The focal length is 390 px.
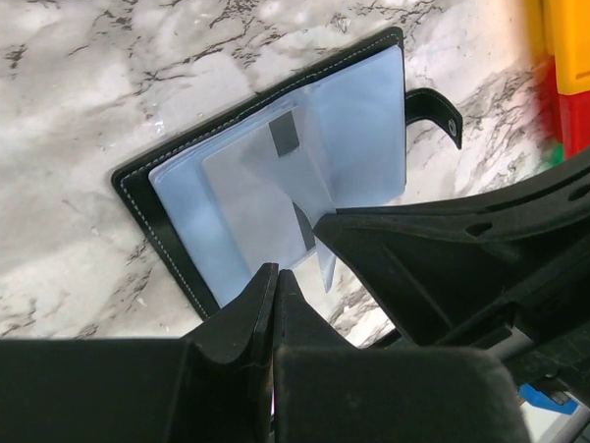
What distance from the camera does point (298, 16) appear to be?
0.547ft

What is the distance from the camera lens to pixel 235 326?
0.284 feet

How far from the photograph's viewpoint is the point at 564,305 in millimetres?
133

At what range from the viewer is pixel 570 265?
123 millimetres

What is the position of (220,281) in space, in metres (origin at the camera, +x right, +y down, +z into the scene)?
(-0.040, 0.032, 0.204)

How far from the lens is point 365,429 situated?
2.8cm

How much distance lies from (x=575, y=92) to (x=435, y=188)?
120 millimetres

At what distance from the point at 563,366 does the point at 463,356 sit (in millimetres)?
129

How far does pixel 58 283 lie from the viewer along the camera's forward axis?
157mm

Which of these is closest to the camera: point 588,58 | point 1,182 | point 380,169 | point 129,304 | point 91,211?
point 1,182

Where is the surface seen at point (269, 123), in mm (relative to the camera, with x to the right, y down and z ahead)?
(-12, -46, 180)

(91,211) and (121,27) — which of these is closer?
(121,27)

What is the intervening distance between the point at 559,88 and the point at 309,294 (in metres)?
0.240

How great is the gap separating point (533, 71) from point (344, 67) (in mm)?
203

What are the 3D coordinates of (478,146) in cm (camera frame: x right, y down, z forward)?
(14.6, -5.9, 30.7)

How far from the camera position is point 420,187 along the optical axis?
284 millimetres

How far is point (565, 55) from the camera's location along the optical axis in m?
0.263

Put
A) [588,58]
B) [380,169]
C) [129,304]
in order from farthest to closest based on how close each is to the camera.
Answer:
[588,58] → [380,169] → [129,304]

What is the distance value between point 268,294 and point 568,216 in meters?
0.095

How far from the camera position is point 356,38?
19.0 centimetres

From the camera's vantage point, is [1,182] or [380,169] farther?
[380,169]

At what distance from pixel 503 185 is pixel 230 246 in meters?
0.291
